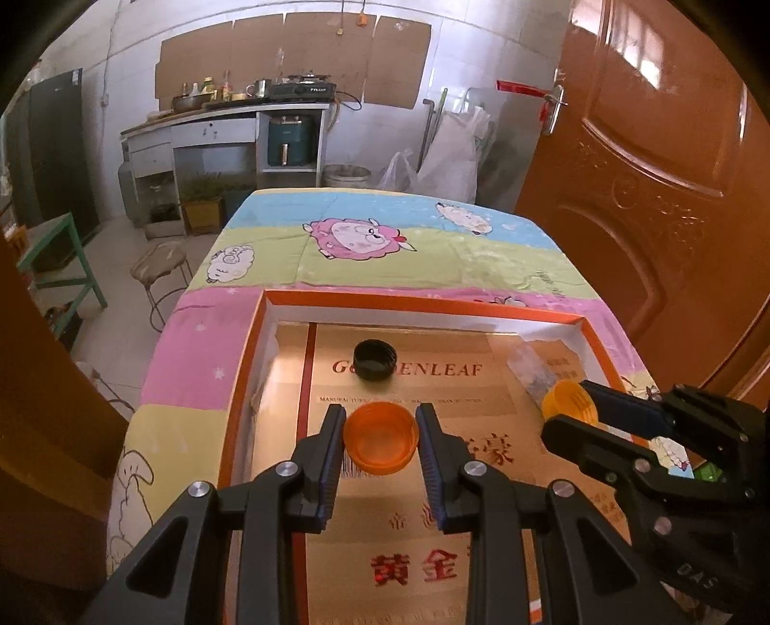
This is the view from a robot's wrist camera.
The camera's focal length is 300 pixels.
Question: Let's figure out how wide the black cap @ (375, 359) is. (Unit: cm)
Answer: I'd put it at 3.1cm.

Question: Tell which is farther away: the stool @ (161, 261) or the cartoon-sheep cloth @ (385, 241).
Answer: I think the stool.

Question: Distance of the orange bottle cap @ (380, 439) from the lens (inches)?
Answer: 4.5in from the camera.

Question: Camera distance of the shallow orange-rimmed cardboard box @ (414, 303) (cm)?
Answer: 22.6cm from the camera.

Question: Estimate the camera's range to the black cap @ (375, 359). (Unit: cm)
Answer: I'd say 20.7cm.

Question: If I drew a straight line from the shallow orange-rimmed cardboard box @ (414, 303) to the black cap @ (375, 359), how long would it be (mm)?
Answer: Best guess: 54mm.

